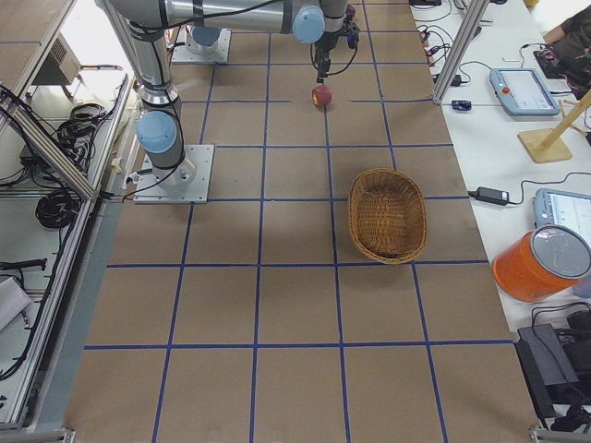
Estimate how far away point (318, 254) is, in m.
1.08
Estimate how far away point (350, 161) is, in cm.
126.1
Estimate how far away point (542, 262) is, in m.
0.92
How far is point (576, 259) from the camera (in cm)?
92.5
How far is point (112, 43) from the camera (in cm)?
127.4
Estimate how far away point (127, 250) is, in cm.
108.7
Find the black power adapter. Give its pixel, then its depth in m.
(481, 193), 1.264 m
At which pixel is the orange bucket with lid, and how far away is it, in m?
(548, 262), 0.918 m
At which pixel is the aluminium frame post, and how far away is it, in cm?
(474, 18), 110.0 cm
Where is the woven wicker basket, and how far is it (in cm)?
(388, 216), 112.4 cm
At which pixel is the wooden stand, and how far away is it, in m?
(548, 145), 1.366 m
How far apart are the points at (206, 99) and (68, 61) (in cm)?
148.9
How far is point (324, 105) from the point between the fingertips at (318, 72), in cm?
25.8
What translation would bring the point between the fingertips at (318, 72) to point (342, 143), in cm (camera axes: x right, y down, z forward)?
10.3, 20.4, 16.0
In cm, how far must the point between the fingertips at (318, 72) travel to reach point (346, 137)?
28.0
